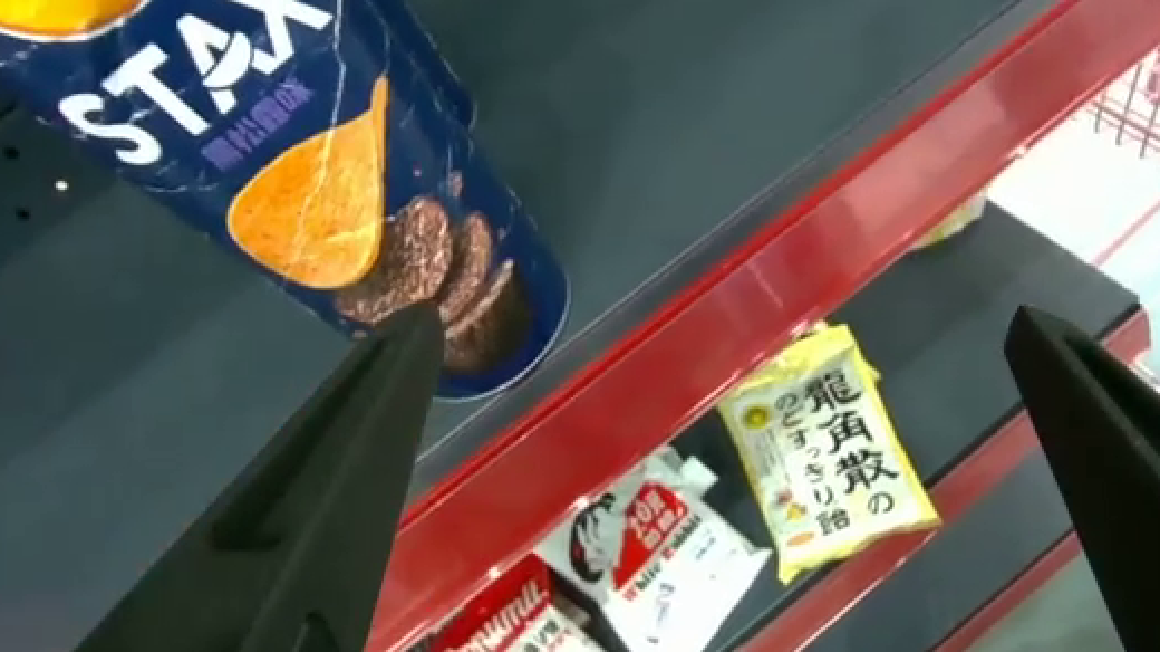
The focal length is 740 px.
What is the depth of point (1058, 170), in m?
1.225
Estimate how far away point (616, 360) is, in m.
0.234
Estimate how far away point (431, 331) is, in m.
0.123
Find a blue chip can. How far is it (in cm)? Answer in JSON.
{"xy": [297, 148], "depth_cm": 15.2}
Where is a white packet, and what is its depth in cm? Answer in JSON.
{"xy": [659, 561], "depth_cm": 60.0}
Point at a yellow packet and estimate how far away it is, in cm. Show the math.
Location: (828, 458)
Endpoints: (747, 478), (890, 421)
Apparent size = √((890 - 747)² + (478 - 421)²) = 154 px
Physical size ≈ 12.7 cm
Depth = focal length × physical size / apparent size = 740 × 12.7 / 154 = 61.0 cm
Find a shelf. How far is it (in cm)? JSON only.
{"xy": [699, 101], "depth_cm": 27.2}
